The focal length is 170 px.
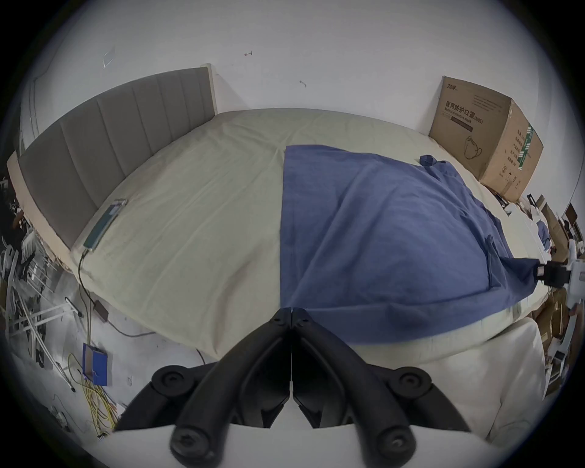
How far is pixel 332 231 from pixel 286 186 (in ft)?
0.434

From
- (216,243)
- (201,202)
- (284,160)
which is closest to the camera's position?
(216,243)

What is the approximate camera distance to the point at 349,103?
0.848 m

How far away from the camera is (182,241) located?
233 millimetres

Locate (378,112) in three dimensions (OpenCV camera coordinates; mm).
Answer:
(560, -795, 854)

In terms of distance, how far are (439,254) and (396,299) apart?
0.130 metres

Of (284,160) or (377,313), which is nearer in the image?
(377,313)

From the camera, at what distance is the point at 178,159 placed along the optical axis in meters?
0.438

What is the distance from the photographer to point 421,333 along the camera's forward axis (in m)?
0.149

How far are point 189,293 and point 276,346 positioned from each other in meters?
0.167

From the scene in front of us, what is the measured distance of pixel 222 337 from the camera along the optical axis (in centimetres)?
15.3

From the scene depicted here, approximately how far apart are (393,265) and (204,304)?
9.68 inches

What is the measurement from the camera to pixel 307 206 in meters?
0.284

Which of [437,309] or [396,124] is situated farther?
[396,124]

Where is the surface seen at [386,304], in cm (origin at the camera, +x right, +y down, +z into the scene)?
(11.1, 8.2, 17.5)

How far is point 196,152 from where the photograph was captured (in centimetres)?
45.5

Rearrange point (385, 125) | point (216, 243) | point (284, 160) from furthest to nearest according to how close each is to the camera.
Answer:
point (385, 125), point (284, 160), point (216, 243)

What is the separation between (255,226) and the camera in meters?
0.254

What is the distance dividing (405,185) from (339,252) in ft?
0.912

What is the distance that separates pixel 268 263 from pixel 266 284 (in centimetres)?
2.8

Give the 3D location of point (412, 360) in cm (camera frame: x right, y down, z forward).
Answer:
(13.8, 14.6, 13.2)

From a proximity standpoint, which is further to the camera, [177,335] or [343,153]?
[343,153]

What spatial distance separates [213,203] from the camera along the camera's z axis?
0.289 metres
